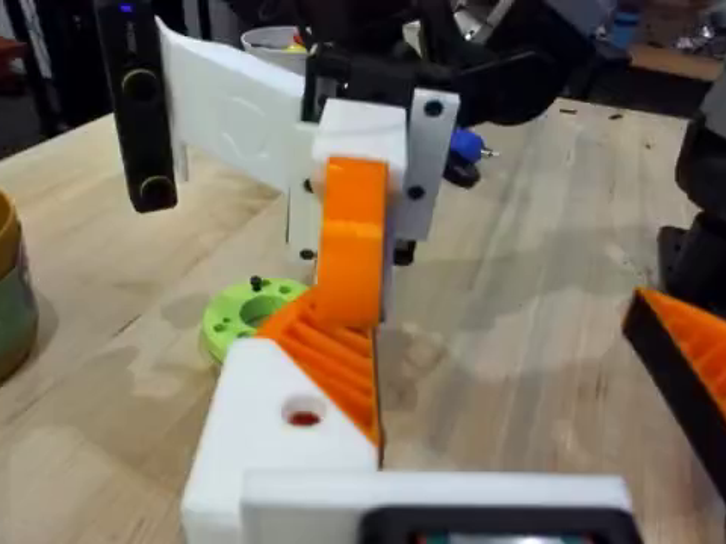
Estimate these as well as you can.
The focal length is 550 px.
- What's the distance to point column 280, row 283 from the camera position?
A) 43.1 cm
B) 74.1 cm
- A
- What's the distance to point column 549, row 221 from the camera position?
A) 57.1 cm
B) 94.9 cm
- A
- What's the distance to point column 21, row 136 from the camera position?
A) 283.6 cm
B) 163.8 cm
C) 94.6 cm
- A
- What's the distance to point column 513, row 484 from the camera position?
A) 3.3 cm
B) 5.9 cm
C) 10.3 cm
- C
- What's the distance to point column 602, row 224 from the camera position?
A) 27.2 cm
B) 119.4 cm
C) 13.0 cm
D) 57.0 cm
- D
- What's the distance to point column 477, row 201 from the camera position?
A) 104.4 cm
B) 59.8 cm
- B
